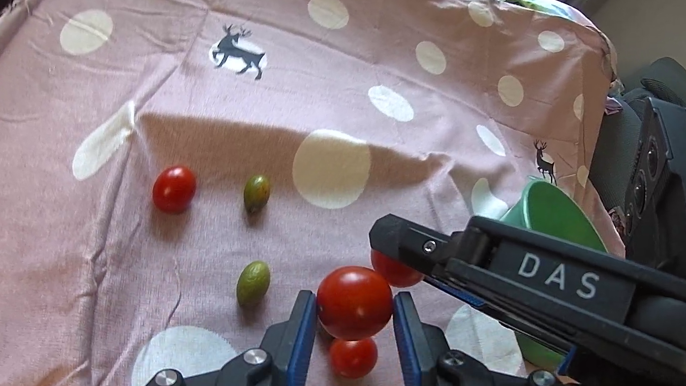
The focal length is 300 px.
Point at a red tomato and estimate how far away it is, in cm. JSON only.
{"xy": [353, 297], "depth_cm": 11.0}
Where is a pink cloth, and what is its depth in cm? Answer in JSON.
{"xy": [405, 92], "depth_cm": 40.0}
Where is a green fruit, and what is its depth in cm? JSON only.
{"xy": [255, 279], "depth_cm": 15.9}
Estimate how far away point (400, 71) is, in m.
0.423
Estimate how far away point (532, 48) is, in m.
0.507
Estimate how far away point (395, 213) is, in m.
0.250
